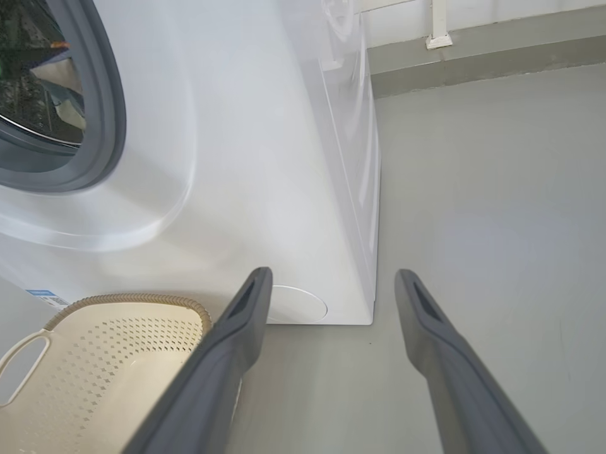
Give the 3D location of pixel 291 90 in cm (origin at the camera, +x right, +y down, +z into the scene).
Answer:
(-0.7, -8.5, 19.3)

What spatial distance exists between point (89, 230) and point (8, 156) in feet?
0.39

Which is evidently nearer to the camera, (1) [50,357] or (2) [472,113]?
(1) [50,357]

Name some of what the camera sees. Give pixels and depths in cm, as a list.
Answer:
- grey gasket [109,114]: 25.5 cm

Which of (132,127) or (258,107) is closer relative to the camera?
(258,107)

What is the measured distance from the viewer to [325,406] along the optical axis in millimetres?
383

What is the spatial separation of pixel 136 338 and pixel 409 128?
71.9 centimetres

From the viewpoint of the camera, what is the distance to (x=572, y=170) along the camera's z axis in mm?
512

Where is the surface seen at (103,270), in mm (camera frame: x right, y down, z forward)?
(-262, 58, 419)

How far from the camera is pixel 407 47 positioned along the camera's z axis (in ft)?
2.96

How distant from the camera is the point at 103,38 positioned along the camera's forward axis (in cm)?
21.0

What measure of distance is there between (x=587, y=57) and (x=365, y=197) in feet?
2.69

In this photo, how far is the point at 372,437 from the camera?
344 millimetres

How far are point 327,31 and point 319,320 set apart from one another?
334 mm

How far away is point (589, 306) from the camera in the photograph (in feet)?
1.18

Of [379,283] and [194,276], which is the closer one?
[194,276]

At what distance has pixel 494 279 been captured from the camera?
42.5cm

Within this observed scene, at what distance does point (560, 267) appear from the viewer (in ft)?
1.33
